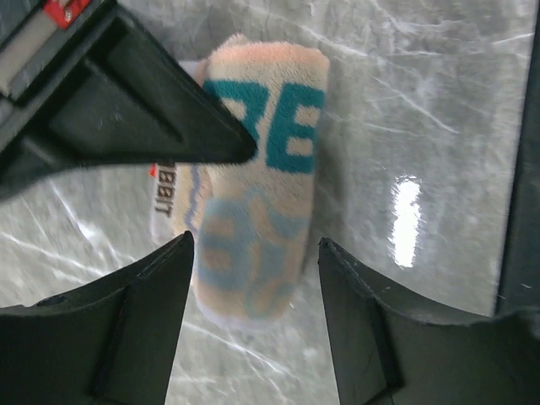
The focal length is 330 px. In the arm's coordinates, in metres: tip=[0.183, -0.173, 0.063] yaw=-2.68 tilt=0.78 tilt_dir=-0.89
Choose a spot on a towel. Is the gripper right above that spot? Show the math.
Towel: at (246, 213)
Going straight down, the gripper lands at: (260, 239)
Error right in the image ≈ -0.006 m
Error up in the image ≈ 0.012 m
Image right, in the arm's axes = (cos(yaw), sin(yaw)) = (cos(-2.68), sin(-2.68)) = (-0.895, -0.445)
Image up, in the arm's axes = (-sin(yaw), cos(yaw)) = (0.445, -0.895)
Move = error right * image right + error up * image up = -0.006 * (-0.895, -0.445) + 0.012 * (0.445, -0.895) = (0.011, -0.008) m
Goal = tip + move = (0.183, -0.173) + (0.011, -0.008) = (0.194, -0.181) m
Length of the move = sqrt(0.011^2 + (-0.008)^2) = 0.014 m
Lined up (within 0.02 m)? 0.014 < 0.02, so yes
